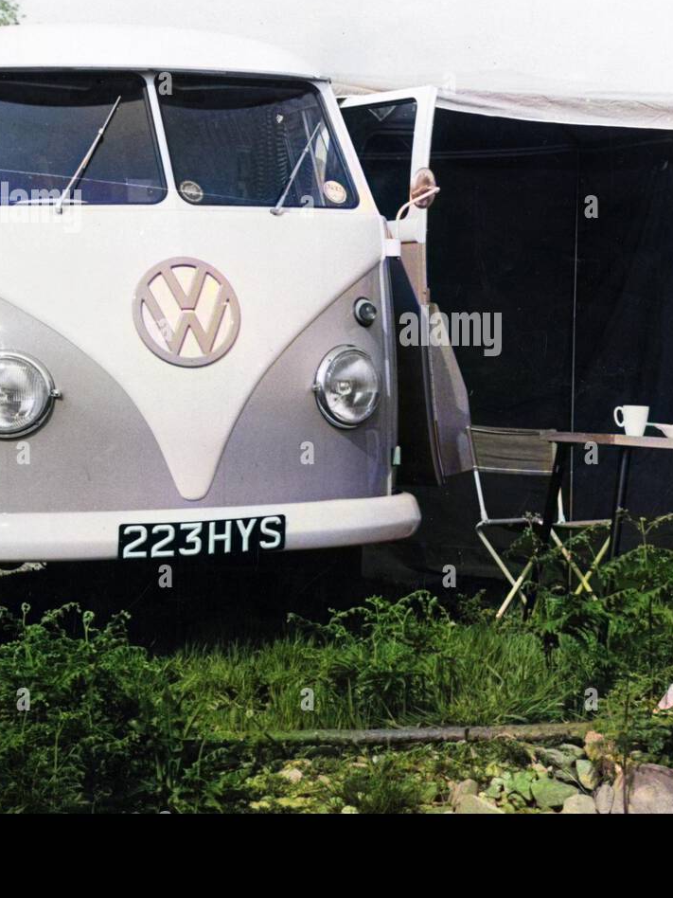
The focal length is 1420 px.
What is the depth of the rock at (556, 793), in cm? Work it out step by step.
Endpoints: (530, 788), (577, 793)
Physical size ≈ 13.3 cm
Size in pixels = √((577 - 530)² + (793 - 788)²) = 47 px
Distance = focal length · physical size / size in pixels = 1420 · 13.3 / 47 = 401.8 cm
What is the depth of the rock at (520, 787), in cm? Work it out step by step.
Endpoints: (505, 781), (539, 781)
Physical size ≈ 9.5 cm
Size in pixels = 539 - 505 = 34 px
Distance = focal length · physical size / size in pixels = 1420 · 9.5 / 34 = 396.8 cm
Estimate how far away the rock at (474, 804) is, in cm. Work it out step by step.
Endpoints: (452, 810), (503, 810)
Physical size ≈ 14.0 cm
Size in pixels = 503 - 452 = 51 px
Distance = focal length · physical size / size in pixels = 1420 · 14.0 / 51 = 389.8 cm
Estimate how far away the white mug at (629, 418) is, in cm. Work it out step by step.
Endpoints: (614, 418), (648, 418)
Physical size ≈ 12.8 cm
Size in pixels = 648 - 614 = 34 px
Distance = focal length · physical size / size in pixels = 1420 · 12.8 / 34 = 534.6 cm
